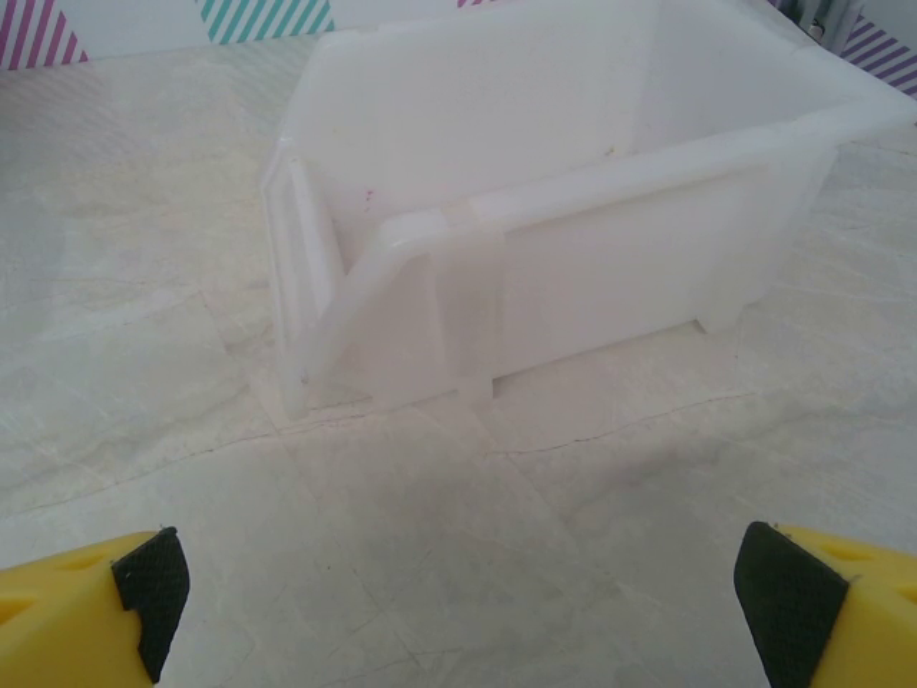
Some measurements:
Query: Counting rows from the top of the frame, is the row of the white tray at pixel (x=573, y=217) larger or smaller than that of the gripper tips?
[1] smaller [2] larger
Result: 1
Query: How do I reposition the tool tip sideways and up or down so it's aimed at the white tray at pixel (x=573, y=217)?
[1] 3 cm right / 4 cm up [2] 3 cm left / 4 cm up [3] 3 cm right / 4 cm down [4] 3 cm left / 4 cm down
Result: 1
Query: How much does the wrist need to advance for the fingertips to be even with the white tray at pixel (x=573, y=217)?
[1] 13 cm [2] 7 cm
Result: 2
